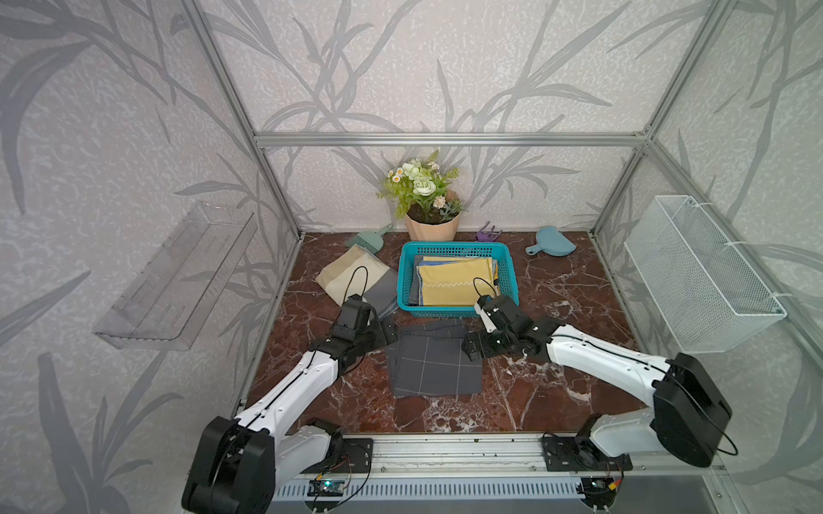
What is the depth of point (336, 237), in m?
1.222
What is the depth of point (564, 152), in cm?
102.8
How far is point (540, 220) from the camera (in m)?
1.258
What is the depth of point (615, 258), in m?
1.174
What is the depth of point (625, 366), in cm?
48.3
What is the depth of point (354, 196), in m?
1.157
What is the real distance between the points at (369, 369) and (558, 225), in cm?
91.0
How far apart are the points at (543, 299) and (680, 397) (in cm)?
62.2
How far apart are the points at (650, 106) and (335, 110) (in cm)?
91.0
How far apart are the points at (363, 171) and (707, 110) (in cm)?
96.4
